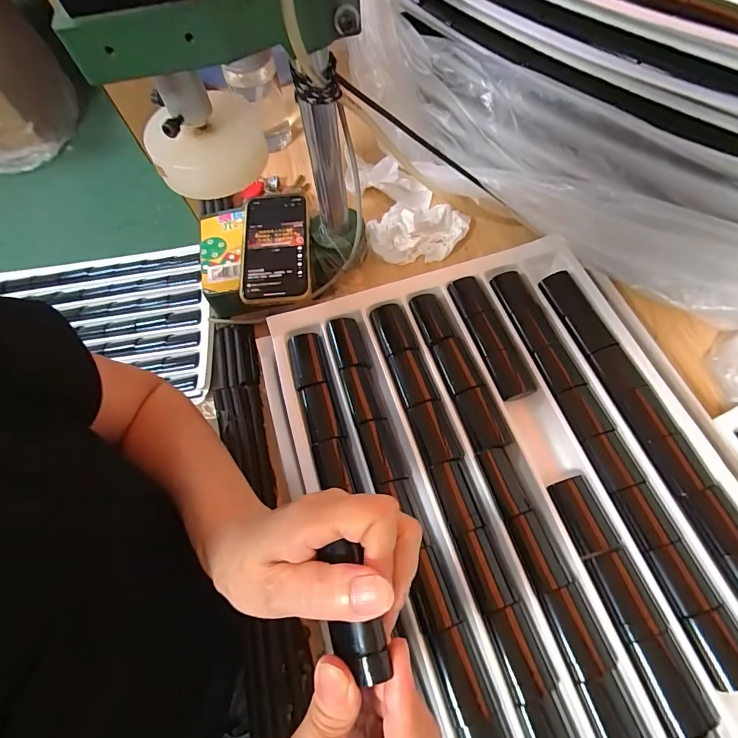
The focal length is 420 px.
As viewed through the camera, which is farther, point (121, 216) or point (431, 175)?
point (121, 216)

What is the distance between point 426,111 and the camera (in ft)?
1.640

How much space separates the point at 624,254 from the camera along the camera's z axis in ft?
1.266

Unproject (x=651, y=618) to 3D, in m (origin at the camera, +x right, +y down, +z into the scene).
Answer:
(0.208, 0.183, 0.310)

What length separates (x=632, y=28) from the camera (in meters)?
0.328

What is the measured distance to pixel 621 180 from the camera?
377mm

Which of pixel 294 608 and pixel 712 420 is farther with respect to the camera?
pixel 712 420

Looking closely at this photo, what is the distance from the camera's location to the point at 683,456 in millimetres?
350

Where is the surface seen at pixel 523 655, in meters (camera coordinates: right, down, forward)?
(0.111, 0.207, 0.305)

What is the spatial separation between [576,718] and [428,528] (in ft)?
0.512

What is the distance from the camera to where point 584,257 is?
418 mm

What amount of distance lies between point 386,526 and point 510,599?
199mm

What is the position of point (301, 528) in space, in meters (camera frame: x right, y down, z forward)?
(-0.031, 0.073, 0.194)

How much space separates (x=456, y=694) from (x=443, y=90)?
56.5 cm

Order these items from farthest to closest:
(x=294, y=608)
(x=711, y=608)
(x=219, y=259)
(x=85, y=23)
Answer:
(x=219, y=259) → (x=711, y=608) → (x=85, y=23) → (x=294, y=608)

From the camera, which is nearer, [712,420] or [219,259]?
[712,420]

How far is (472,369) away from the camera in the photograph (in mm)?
405

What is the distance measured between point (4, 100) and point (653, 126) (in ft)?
7.591

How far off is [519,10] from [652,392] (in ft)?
1.181

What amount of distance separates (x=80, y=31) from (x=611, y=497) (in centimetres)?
49.8

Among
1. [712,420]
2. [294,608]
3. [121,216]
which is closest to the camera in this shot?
[294,608]

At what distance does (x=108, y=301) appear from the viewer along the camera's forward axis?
826 millimetres

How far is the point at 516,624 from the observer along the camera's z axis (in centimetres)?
31.2
